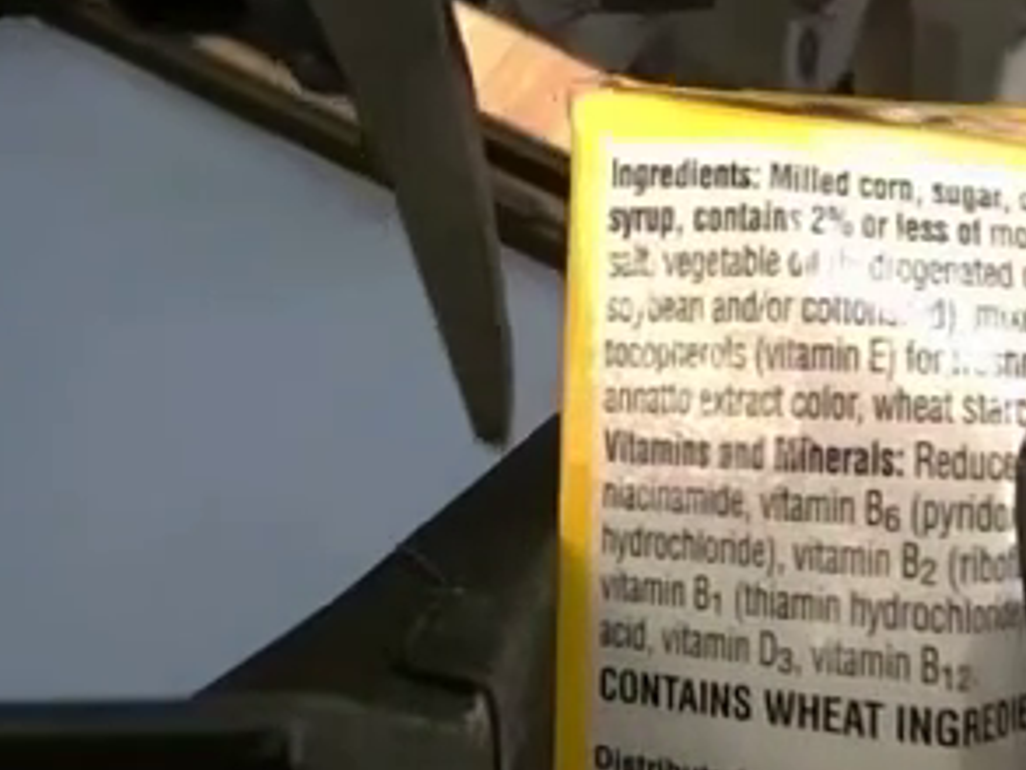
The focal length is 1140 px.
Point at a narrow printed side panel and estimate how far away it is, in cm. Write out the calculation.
Location: (814, 670)
Edges: (562, 497), (1017, 517)
Span in the image = √((1017 - 562)² + (517 - 497)²) = 455 px
Actual span ≈ 3.2 cm
Distance = focal length × actual span / span in the image = 1140 × 3.2 / 455 = 8.0 cm
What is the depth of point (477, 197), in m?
0.152
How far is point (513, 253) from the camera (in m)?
0.616
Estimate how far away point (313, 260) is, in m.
0.562
